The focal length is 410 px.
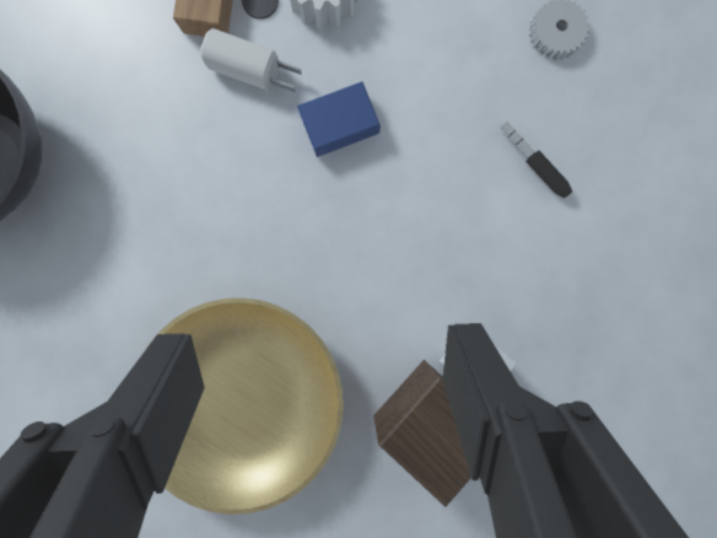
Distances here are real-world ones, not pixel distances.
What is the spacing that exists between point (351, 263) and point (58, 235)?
0.201m

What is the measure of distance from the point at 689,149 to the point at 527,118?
4.60 inches

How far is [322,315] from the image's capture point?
0.283 metres

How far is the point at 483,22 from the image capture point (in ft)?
0.944

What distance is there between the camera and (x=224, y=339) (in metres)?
0.277

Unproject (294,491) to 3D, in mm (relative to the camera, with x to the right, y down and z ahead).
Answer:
(-40, 136, 257)

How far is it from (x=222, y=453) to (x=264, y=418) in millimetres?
35

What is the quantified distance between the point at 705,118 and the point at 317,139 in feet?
0.901

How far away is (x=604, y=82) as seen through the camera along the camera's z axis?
0.948ft

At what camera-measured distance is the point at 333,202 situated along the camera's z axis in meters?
0.284

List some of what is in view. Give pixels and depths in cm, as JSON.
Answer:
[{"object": "plug", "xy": [539, 163], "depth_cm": 27.6}, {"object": "bowl", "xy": [255, 407], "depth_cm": 27.8}, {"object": "coin", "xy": [259, 0], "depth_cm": 28.3}, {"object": "block", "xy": [424, 434], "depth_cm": 23.3}, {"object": "gear", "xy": [567, 27], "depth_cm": 27.9}, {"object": "charger", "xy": [243, 60], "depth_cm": 26.1}]

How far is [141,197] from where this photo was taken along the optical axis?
0.282 metres

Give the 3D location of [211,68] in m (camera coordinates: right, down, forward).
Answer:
(-0.099, -0.135, 0.273)

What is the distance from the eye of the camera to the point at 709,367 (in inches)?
11.34

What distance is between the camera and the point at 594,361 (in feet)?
0.940
